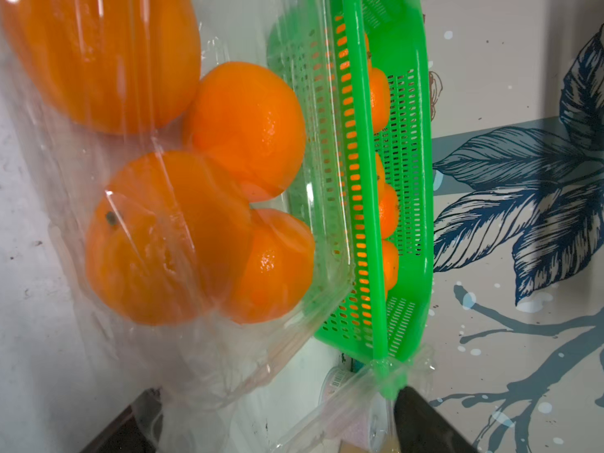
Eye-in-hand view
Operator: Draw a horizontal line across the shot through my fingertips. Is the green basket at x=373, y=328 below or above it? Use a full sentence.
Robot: In the shot, the green basket at x=373, y=328 is above the fingertips.
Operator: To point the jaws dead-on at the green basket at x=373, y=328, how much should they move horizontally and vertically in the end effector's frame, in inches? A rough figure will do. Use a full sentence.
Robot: The in-plane displacement from the gripper axis to the green basket at x=373, y=328 amounts to 3 inches right and 3 inches down.
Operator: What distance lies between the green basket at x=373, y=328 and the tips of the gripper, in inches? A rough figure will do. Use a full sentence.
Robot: Measured from the fingertips, the green basket at x=373, y=328 is 6 inches away.
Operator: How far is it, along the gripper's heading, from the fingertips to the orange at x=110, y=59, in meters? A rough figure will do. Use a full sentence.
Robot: The approach-axis offset between the TCP and the orange at x=110, y=59 is 0.06 meters.
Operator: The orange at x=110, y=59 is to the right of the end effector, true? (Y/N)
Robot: N
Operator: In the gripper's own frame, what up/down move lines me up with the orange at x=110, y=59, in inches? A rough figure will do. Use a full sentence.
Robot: The up/down move of the end effector in its own frame that lines it up with the orange at x=110, y=59 is 4 inches up.
